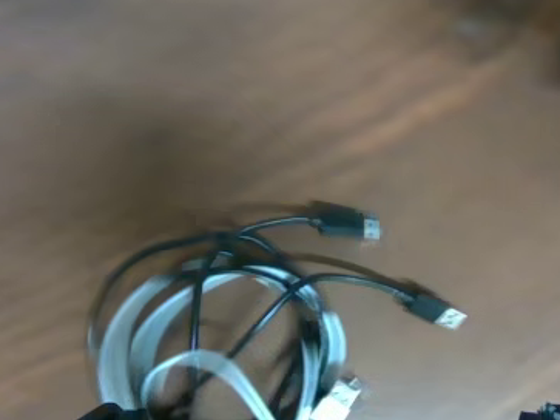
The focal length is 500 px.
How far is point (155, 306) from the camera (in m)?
0.289
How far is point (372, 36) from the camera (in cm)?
33.7
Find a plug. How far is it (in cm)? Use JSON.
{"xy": [341, 220], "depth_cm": 30.9}
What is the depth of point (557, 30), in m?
0.353
